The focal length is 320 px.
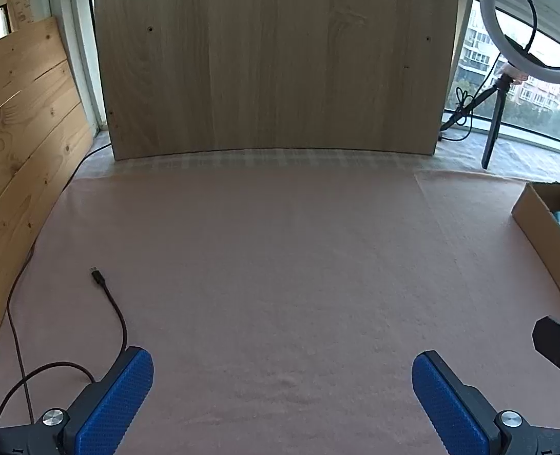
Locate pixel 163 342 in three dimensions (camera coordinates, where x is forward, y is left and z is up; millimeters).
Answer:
(266, 109, -105)

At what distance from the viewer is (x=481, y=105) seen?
60.3cm

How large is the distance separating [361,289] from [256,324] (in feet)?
0.374

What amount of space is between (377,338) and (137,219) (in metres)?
0.316

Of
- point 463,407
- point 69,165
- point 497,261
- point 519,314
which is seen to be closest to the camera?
point 463,407

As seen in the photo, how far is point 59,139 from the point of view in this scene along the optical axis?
1.347 feet

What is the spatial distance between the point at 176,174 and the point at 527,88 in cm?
85.2

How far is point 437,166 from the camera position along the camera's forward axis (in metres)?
0.492

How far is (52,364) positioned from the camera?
23.1cm

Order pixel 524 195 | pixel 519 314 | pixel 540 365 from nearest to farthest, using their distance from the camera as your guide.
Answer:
pixel 540 365, pixel 519 314, pixel 524 195

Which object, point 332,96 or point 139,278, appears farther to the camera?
point 332,96

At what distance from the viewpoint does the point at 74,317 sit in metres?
0.275

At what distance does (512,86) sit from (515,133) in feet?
0.418

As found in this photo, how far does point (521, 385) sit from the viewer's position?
0.228m

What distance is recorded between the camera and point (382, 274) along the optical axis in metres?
0.328

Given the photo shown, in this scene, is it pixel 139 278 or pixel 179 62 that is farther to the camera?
pixel 179 62

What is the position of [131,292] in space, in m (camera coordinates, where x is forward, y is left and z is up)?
(0.303, 0.157, -0.065)

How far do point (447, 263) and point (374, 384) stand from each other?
181 mm

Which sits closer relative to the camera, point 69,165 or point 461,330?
point 461,330

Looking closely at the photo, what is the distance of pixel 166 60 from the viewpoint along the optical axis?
0.396 metres

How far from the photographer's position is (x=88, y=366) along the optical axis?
241 millimetres

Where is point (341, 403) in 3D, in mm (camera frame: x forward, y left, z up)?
(232, -52, -147)

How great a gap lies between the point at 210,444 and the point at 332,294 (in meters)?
0.185
